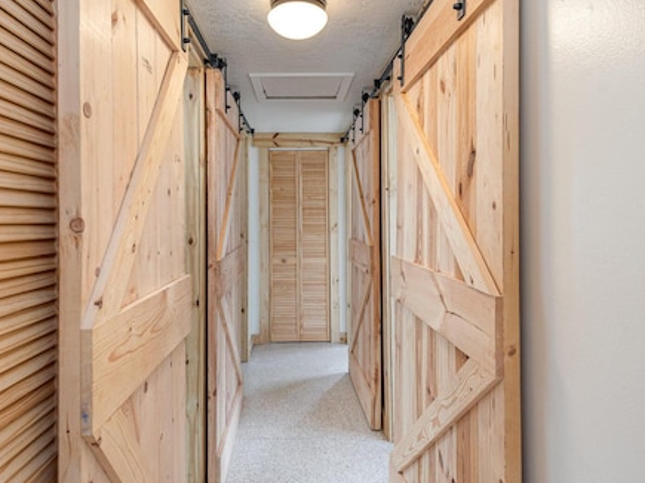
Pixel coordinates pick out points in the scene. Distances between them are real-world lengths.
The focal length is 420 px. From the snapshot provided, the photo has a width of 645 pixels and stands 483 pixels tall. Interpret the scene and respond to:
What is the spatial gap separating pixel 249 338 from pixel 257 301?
492 millimetres

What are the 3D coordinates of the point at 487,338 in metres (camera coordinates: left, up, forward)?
(-0.45, -0.27, 1.20)

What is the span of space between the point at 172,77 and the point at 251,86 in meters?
1.73

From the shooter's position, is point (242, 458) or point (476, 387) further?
point (242, 458)

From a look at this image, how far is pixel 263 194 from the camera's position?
4981 mm

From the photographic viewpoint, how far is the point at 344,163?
507 cm

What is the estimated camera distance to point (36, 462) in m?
0.91

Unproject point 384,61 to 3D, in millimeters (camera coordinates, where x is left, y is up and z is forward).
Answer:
(-387, 1146, 2686)

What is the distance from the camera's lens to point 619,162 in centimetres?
85

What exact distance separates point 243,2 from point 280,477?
2.52 meters

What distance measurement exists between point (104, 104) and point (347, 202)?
379 centimetres

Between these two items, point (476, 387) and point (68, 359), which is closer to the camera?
point (68, 359)

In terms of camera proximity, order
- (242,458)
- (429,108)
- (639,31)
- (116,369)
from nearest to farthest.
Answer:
1. (639,31)
2. (116,369)
3. (429,108)
4. (242,458)

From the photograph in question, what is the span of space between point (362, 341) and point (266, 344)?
5.95ft

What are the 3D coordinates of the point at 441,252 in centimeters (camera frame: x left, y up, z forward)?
(-44, -4, 161)

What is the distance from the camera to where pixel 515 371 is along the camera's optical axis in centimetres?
115

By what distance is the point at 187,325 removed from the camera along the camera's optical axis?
5.41 feet

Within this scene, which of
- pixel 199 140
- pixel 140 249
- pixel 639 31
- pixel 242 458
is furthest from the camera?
pixel 242 458

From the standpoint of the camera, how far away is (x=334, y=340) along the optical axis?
5060 millimetres

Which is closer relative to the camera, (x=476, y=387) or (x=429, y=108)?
(x=476, y=387)

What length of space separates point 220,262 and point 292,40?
1.32 m

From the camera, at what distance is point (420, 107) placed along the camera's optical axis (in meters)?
1.83

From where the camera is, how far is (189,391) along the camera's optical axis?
221cm
